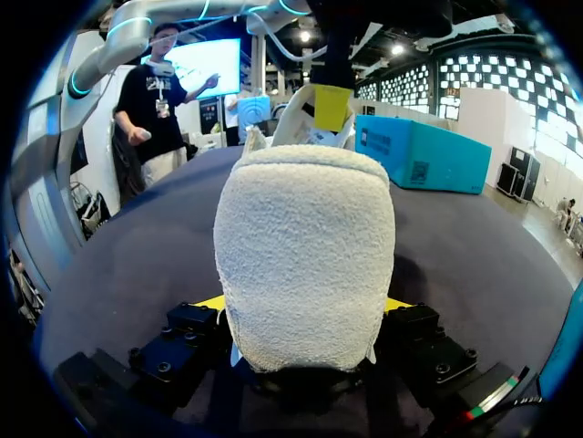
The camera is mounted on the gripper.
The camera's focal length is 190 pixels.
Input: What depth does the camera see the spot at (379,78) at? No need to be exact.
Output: 560 cm
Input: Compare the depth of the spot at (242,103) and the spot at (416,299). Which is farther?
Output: the spot at (242,103)
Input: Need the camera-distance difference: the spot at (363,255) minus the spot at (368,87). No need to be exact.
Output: -578 cm
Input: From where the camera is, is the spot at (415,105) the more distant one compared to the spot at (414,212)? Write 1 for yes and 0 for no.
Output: 1
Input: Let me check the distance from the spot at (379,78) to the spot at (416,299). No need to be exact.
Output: 858 cm
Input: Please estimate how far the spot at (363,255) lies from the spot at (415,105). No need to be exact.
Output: 742 cm
